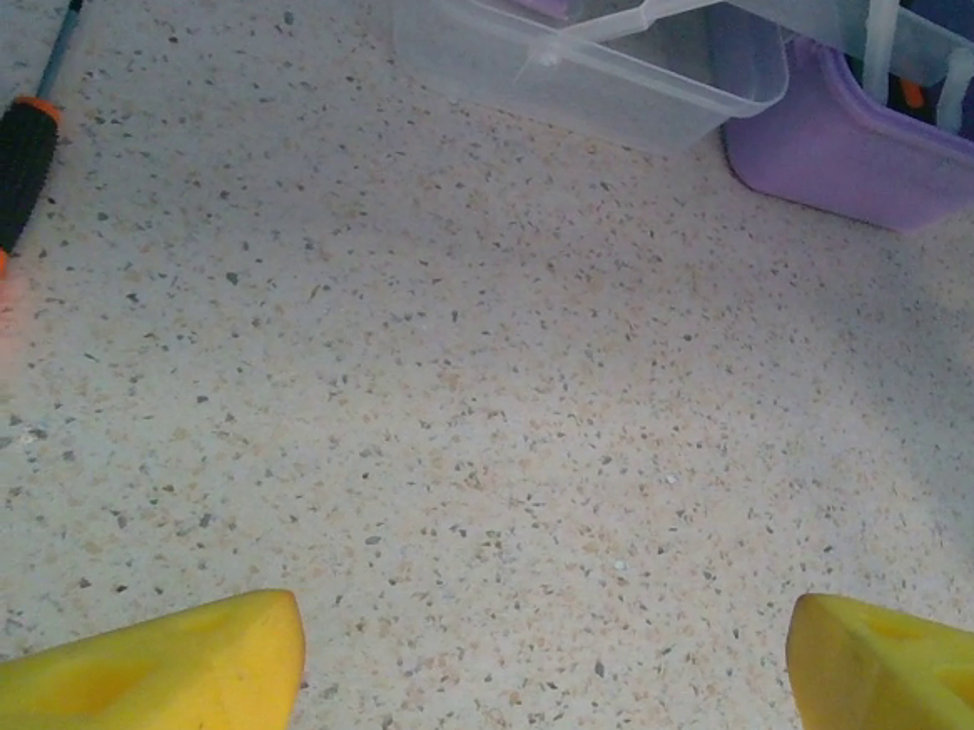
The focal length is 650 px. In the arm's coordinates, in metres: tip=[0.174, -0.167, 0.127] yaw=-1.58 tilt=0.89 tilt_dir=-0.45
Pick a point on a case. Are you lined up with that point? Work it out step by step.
Case: at (852, 149)
Where the gripper would land if lowered straight down: (361, 611)
Error right in the image ~ 0.183 m
Error up in the image ~ 0.190 m
Image right, in the arm's axes = (cos(yaw), sin(yaw)) = (cos(-1.58), sin(-1.58)) = (-0.009, -1.000)
Image up, in the arm's axes = (-sin(yaw), cos(yaw)) = (1.000, -0.009)
Move = error right * image right + error up * image up = 0.183 * (-0.009, -1.000) + 0.190 * (1.000, -0.009) = (0.188, -0.185) m
Target = tip + move = (0.174, -0.167) + (0.188, -0.185) = (0.362, -0.352) m
Length of the move = sqrt(0.188**2 + (-0.185)**2) = 0.264 m
Lined up (within 0.02 m)? 0.264 >= 0.02, so no
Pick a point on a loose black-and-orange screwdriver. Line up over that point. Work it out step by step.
Loose black-and-orange screwdriver: at (25, 157)
Where the gripper would land if lowered straight down: (361, 611)
Error right in the image ~ -0.103 m
Error up in the image ~ 0.117 m
Image right, in the arm's axes = (cos(yaw), sin(yaw)) = (cos(-1.58), sin(-1.58)) = (-0.009, -1.000)
Image up, in the arm's axes = (-sin(yaw), cos(yaw)) = (1.000, -0.009)
Move = error right * image right + error up * image up = -0.103 * (-0.009, -1.000) + 0.117 * (1.000, -0.009) = (0.118, 0.102) m
Target = tip + move = (0.174, -0.167) + (0.118, 0.102) = (0.292, -0.065) m
Length of the move = sqrt(0.118**2 + 0.102**2) = 0.156 m
Lined up to begin with (within 0.02 m)? 0.156 >= 0.02, so no
